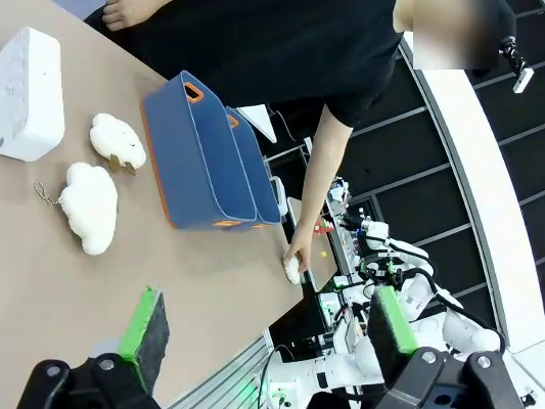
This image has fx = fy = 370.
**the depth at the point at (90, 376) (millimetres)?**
89 millimetres

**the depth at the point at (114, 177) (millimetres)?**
487 millimetres

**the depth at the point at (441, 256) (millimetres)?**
3877 millimetres

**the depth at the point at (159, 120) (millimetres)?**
605 millimetres

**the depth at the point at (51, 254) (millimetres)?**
336 millimetres

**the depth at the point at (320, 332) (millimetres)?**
2023 millimetres

